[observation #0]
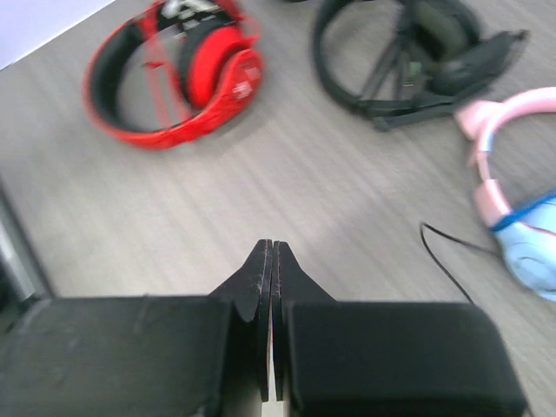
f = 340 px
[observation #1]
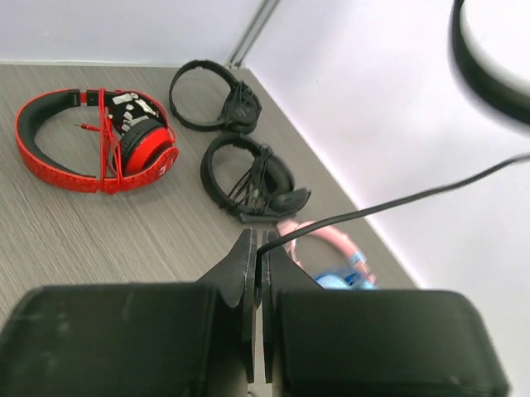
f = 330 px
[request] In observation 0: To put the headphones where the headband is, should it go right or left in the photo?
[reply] right
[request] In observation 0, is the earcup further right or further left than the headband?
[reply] left
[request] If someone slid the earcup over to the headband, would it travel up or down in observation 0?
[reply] down
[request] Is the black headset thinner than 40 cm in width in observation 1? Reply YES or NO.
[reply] YES
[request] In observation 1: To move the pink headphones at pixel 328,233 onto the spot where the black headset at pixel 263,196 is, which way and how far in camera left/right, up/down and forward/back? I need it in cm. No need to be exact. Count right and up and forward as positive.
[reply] -12, +7, -5
